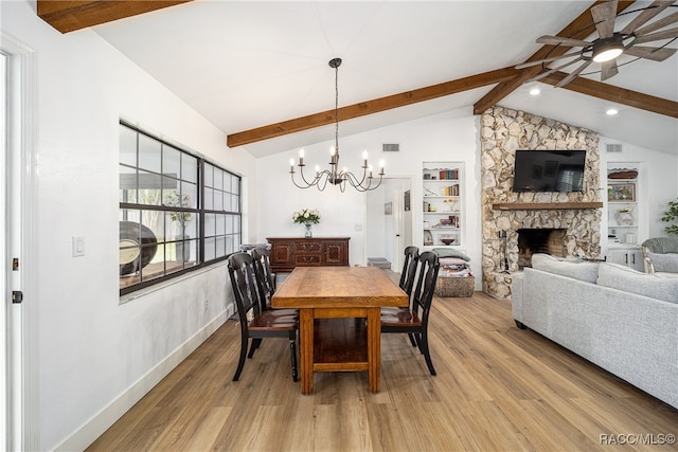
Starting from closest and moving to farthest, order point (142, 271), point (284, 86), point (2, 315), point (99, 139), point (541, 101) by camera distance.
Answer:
point (2, 315), point (99, 139), point (142, 271), point (284, 86), point (541, 101)

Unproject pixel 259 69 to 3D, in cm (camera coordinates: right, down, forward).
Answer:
(-68, -134, 267)

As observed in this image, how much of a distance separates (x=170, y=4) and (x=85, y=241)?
1.36 m

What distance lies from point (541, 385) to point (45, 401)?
309 centimetres

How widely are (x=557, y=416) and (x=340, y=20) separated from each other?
3062 mm

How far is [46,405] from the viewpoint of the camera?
151 cm

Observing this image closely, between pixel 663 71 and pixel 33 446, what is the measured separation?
6.39 m

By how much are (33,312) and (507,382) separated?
2.98 meters

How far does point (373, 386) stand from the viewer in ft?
7.39

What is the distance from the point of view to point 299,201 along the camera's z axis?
5.68 metres

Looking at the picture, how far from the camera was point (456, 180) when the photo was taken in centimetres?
588

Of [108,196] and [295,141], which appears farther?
[295,141]

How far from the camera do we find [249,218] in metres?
5.13

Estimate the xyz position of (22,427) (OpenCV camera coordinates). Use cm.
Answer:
(-142, 91, 141)

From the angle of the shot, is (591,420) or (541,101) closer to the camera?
(591,420)

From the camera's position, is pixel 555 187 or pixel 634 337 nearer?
pixel 634 337

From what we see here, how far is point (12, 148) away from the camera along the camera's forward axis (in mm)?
1404

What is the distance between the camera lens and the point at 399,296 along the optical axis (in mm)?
2137

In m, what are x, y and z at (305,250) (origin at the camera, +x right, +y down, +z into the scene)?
(-0.55, 0.40, 5.15)

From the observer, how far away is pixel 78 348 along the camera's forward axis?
5.58ft

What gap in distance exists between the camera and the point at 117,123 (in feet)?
6.66

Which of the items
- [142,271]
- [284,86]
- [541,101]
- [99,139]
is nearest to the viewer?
[99,139]

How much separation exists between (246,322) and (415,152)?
4424 mm
